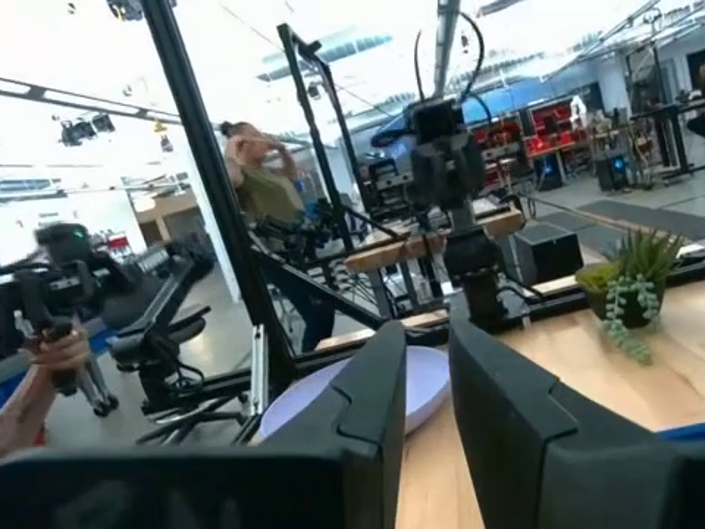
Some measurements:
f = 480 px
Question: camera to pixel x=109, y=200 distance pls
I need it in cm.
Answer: approximately 523.3 centimetres

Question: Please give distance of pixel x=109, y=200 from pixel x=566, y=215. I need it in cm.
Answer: approximately 495.2 centimetres

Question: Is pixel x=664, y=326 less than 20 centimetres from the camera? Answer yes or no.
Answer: no

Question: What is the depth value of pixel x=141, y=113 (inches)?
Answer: approximately 210.4 inches

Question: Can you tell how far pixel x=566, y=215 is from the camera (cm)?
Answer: approximately 513.3 centimetres

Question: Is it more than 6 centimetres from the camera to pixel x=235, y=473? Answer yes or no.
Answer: no

